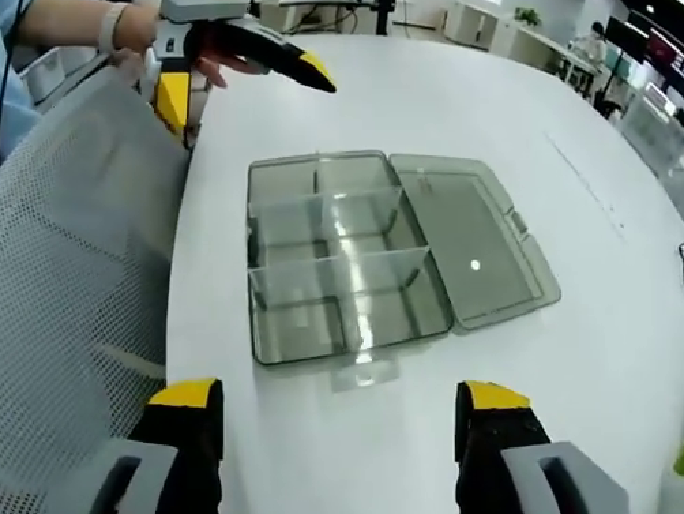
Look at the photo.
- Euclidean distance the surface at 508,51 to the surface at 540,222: 369.8 centimeters.
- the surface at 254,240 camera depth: 18.7 centimeters.
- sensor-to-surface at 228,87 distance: 40.2 centimeters.
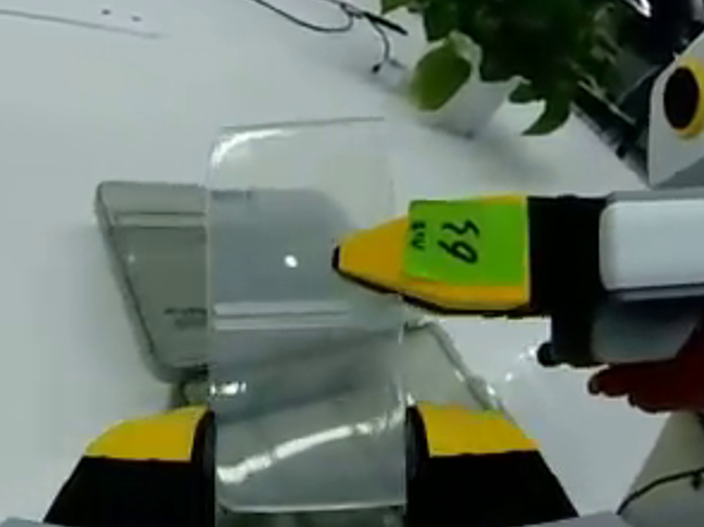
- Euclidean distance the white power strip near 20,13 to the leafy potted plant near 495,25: 54.4 centimeters.
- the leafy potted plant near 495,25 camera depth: 57.1 centimeters.
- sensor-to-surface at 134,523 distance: 6.8 centimeters.
